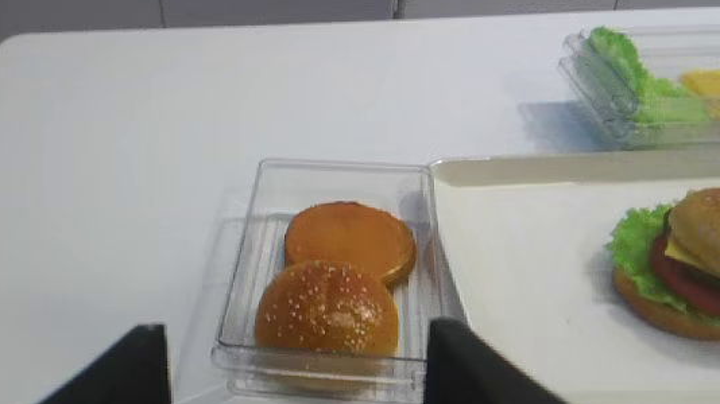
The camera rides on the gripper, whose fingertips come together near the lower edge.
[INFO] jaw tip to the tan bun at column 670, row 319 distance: 38.9 centimetres
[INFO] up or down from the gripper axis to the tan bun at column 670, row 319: down
